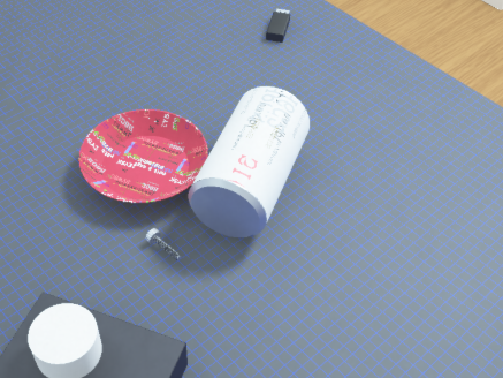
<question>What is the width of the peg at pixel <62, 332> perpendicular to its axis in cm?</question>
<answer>4</answer>
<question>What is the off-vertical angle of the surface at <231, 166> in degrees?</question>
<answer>86</answer>
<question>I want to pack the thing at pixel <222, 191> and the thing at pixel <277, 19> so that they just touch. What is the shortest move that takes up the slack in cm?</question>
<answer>14</answer>
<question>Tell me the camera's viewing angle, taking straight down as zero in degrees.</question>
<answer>41</answer>
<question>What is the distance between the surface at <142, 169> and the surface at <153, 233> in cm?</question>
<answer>8</answer>
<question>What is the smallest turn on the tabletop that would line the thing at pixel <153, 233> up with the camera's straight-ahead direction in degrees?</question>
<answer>49</answer>
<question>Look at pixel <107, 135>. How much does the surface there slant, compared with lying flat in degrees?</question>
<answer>46</answer>
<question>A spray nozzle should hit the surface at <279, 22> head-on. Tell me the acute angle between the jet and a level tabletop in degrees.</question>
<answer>89</answer>
